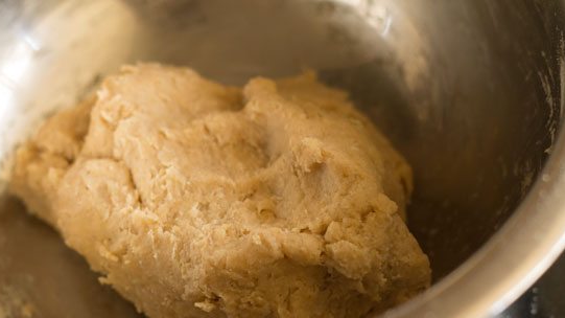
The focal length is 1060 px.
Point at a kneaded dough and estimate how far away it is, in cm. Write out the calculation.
Pixel: (230, 205)
Endpoints: (20, 149), (427, 262)
Span in pixels = √((427 - 20)² + (262 - 149)²) = 422 px
Real span ≈ 16.0 cm
Depth = focal length · real span / span in pixels = 1060 · 16.0 / 422 = 40.2 cm
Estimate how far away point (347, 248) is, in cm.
36.5
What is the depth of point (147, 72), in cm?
44.5
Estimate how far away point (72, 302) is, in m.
0.43
